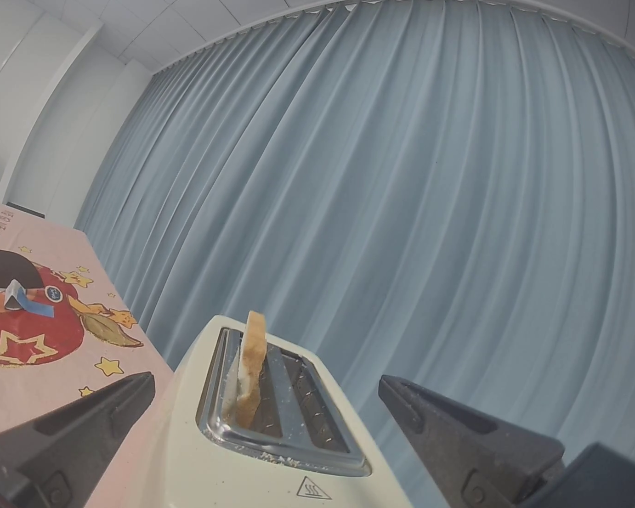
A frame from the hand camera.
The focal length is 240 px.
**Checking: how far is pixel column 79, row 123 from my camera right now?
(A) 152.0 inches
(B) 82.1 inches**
(B) 82.1 inches

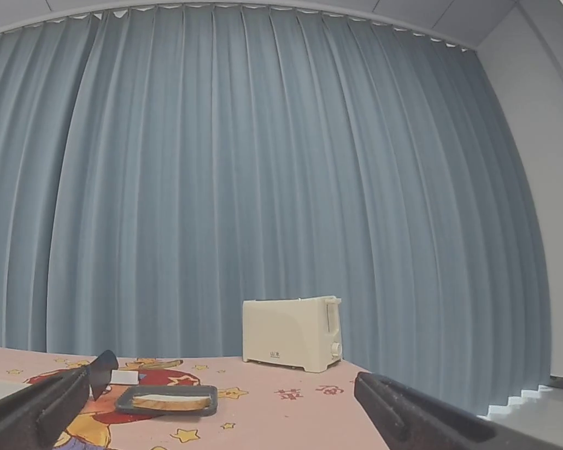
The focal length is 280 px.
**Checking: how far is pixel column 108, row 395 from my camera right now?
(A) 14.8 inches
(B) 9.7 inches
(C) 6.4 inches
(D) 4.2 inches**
(A) 14.8 inches

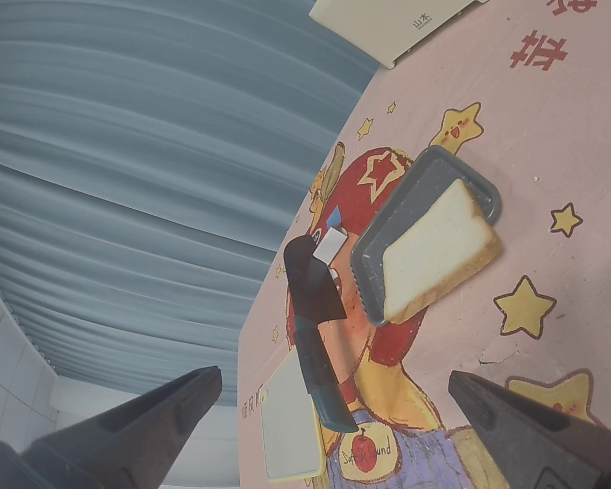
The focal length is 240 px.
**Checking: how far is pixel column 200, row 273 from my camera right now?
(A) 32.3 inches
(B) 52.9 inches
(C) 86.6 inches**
(B) 52.9 inches

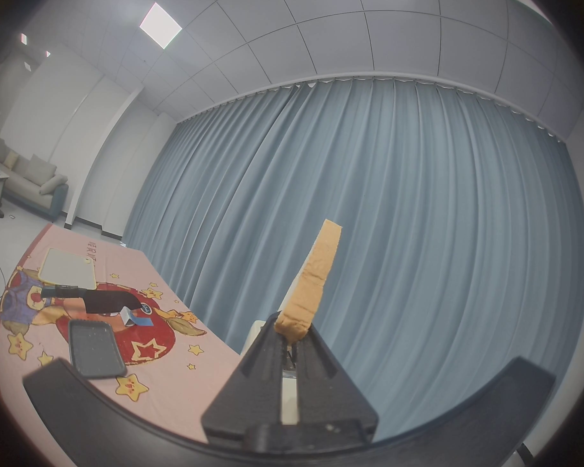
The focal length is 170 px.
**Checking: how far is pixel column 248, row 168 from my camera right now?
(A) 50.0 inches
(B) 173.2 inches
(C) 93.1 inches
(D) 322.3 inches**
(A) 50.0 inches

